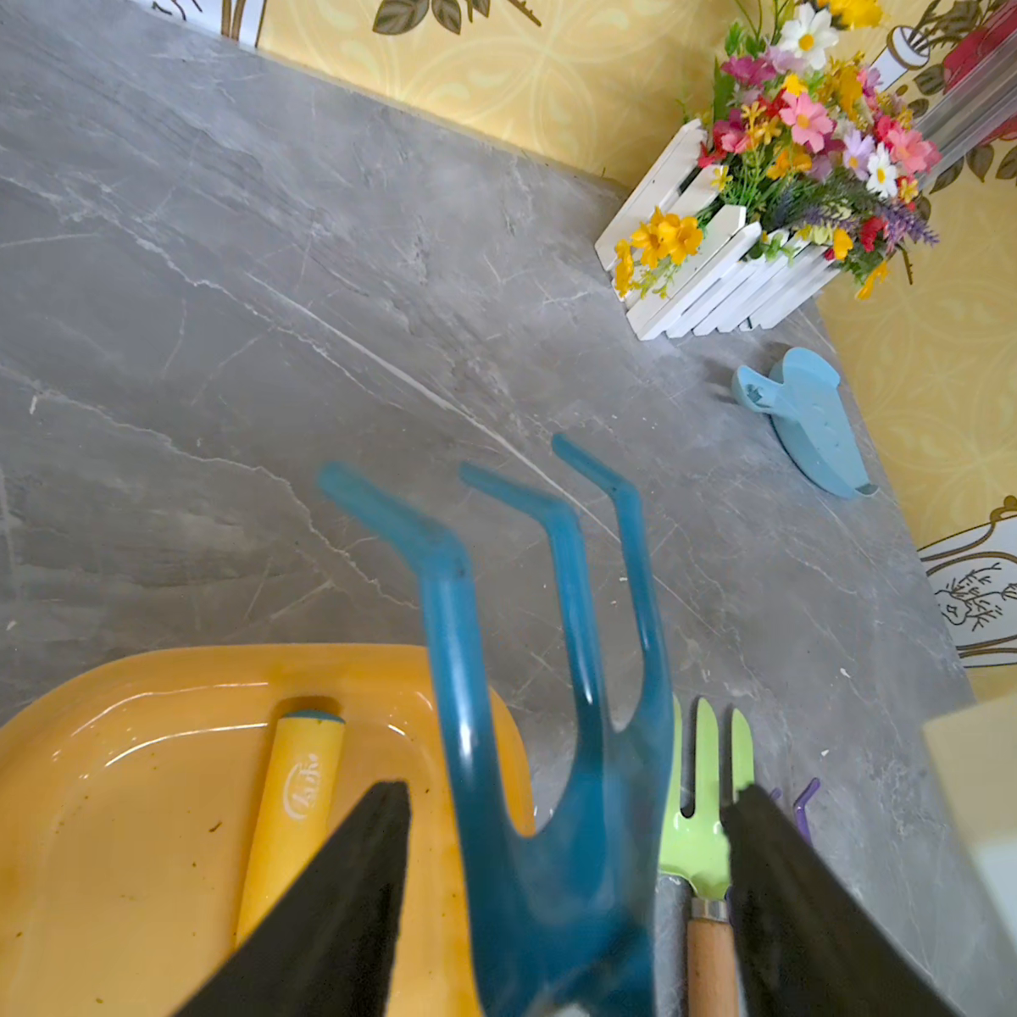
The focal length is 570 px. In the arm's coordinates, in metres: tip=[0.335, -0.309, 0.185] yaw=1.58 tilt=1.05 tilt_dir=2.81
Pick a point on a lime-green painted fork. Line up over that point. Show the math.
Lime-green painted fork: at (691, 838)
Going straight down, the gripper lands at: (550, 813)
Offset right in the image ≈ 0.189 m
Offset up in the image ≈ -0.011 m
Image right, in the arm's axes = (cos(yaw), sin(yaw)) = (cos(1.58), sin(1.58)) = (-0.009, 1.000)
Image up, in the arm's axes = (-sin(yaw), cos(yaw)) = (-1.000, -0.009)
Move = offset right * image right + offset up * image up = 0.189 * (-0.009, 1.000) + (-0.011) * (-1.000, -0.009) = (0.009, 0.189) m
Target = tip + move = (0.335, -0.309) + (0.009, 0.189) = (0.344, -0.120) m
Distance to move = sqrt(0.009^2 + 0.189^2) = 0.189 m
Lined up already (within 0.02 m)? 0.189 >= 0.02, so no
